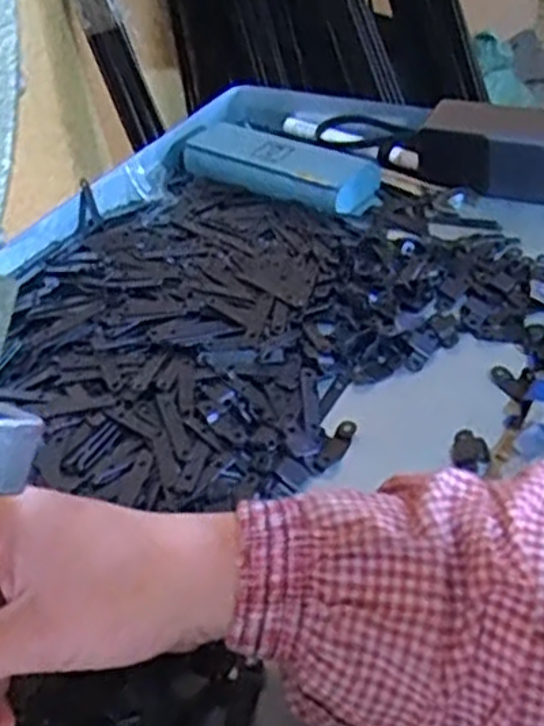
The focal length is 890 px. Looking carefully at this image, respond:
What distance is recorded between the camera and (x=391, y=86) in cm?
159.4

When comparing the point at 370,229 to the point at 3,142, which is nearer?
the point at 3,142

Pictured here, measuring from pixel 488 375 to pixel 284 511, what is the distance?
20.8 cm

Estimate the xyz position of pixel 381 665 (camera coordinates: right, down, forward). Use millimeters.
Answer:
(38, 103, 319)

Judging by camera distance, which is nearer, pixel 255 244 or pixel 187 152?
pixel 255 244

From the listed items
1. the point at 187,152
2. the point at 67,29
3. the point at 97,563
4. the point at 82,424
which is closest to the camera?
the point at 97,563

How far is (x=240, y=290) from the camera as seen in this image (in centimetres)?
56.8

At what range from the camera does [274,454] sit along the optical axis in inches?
18.47

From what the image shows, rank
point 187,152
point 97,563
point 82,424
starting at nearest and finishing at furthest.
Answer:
1. point 97,563
2. point 82,424
3. point 187,152

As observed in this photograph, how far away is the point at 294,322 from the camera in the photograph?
1.781ft

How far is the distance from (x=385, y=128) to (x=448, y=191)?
0.286ft

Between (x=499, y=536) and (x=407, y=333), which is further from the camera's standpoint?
(x=407, y=333)

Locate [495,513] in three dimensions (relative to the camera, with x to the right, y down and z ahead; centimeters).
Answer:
(8.3, 5.5, 34.0)

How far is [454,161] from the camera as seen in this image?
2.151 ft

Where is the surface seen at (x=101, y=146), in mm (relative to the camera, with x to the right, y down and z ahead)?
(-322, -408, 1650)

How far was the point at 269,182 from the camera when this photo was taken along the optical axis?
671mm

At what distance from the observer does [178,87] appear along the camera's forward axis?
175.1 cm

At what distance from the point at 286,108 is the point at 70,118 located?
912 mm

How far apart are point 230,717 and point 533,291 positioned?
0.309m

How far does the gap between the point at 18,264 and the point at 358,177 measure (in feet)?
0.847

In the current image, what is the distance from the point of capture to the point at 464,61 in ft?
5.584

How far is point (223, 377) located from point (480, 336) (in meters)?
0.155

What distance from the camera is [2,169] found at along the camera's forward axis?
0.683ft
